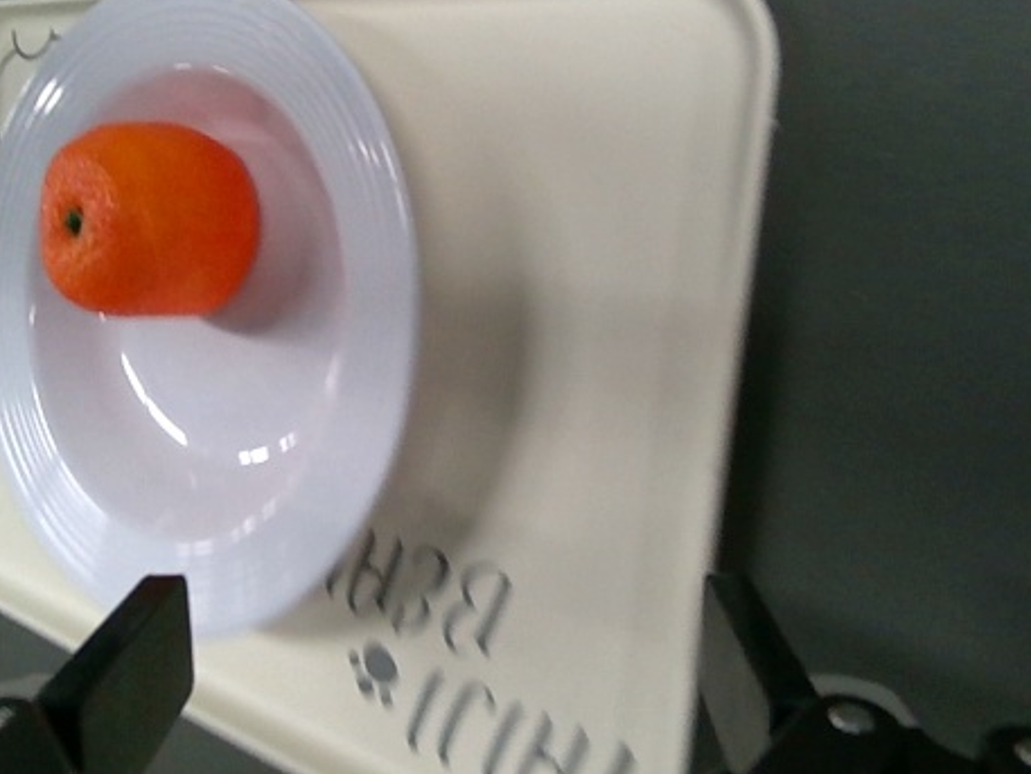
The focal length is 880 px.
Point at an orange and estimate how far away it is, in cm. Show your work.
Location: (147, 201)
Edge pixels: (39, 218), (258, 218)
Size in pixels = 258 - 39 = 219 px
Real size ≈ 6.8 cm
Depth = focal length × real size / size in pixels = 880 × 6.8 / 219 = 27.3 cm
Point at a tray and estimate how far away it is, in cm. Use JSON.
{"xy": [488, 666], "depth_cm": 26.7}
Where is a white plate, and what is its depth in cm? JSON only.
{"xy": [217, 450], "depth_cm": 32.8}
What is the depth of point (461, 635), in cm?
27.2
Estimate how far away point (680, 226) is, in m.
0.236
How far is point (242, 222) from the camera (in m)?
0.296
